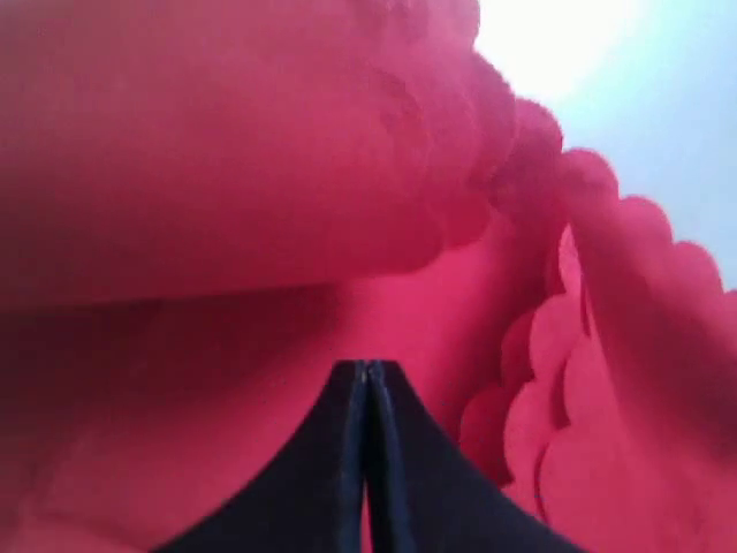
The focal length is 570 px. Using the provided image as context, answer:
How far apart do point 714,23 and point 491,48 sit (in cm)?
20.8

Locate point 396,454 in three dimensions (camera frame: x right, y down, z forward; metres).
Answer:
(0.004, 0.029, 0.081)

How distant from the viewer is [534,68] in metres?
0.29

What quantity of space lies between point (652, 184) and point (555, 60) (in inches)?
3.48

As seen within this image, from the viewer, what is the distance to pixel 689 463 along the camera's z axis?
0.27 m

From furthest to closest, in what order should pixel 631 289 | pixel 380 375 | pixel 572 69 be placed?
pixel 572 69 → pixel 631 289 → pixel 380 375

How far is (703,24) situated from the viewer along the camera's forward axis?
1.225 ft

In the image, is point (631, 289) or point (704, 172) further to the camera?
point (704, 172)

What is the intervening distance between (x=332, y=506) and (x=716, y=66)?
40.9 cm

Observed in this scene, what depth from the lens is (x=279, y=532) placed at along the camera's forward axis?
0.06m

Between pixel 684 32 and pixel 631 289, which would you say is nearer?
pixel 631 289

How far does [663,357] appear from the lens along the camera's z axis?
0.27 metres

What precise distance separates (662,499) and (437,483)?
23.7 centimetres

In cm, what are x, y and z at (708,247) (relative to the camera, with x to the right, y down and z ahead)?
(19.5, -0.2, 32.6)

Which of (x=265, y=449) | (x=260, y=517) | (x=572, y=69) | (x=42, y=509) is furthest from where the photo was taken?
(x=572, y=69)

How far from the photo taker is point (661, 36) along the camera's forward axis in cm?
34.8

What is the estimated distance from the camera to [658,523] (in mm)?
252

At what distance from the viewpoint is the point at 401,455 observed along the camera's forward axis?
80mm

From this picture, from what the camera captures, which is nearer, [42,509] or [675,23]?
[42,509]

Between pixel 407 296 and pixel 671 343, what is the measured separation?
0.14 m

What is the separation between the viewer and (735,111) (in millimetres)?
370

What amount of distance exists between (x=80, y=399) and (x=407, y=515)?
133 millimetres

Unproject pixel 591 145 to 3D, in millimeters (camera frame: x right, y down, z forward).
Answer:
(117, -55, 297)
